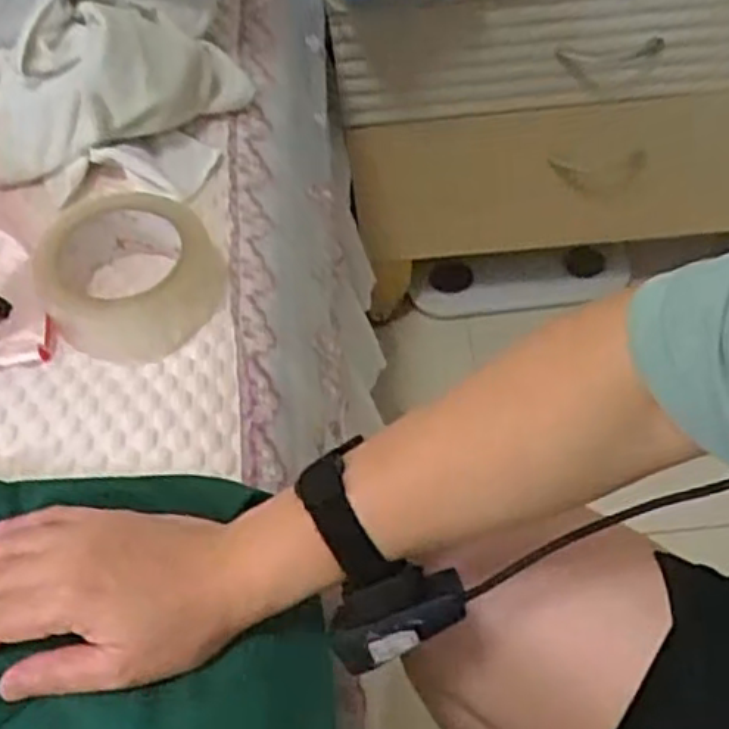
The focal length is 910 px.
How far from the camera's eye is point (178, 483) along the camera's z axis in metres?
0.514

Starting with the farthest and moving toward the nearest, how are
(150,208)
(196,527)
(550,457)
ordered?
(150,208)
(196,527)
(550,457)

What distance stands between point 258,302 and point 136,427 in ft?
0.422

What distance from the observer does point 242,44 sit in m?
0.771

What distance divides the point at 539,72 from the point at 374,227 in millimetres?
248

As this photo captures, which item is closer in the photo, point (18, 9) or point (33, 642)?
point (33, 642)

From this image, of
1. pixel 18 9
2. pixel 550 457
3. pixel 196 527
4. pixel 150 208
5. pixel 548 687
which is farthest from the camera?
pixel 18 9

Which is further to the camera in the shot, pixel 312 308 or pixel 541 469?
pixel 312 308

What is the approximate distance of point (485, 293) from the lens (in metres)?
1.150

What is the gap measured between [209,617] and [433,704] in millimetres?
220

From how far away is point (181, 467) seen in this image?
1.715ft

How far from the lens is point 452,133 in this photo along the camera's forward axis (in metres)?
0.929

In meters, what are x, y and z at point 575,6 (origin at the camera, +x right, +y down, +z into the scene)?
(0.186, -0.316, 0.817)

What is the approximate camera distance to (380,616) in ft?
1.467

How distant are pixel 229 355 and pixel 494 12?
437mm

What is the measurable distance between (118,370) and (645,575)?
0.339 m

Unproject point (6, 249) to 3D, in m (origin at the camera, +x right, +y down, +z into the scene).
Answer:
(-0.234, -0.075, 0.607)

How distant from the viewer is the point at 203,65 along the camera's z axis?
68.3cm

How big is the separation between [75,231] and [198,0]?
0.750ft

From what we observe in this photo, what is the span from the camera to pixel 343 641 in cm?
44.4

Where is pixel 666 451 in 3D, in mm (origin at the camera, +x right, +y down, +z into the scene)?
(139, 40, 414)

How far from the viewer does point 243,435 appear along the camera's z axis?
544 millimetres

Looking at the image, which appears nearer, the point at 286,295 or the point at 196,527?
the point at 196,527
